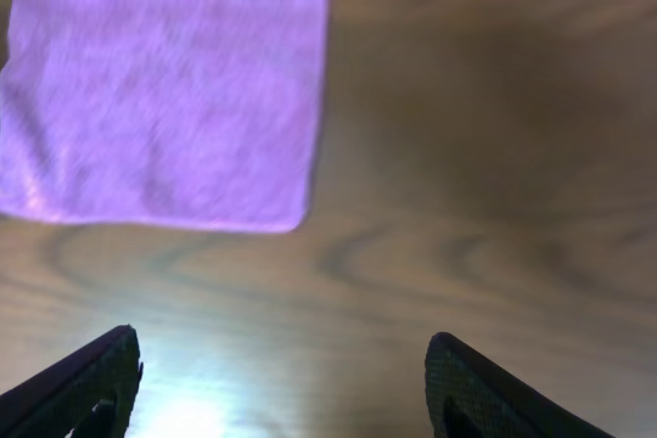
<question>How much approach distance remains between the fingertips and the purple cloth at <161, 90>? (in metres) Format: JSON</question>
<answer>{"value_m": 0.28}</answer>
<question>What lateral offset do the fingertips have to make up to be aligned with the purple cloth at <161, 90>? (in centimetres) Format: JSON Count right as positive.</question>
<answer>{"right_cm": -10}</answer>
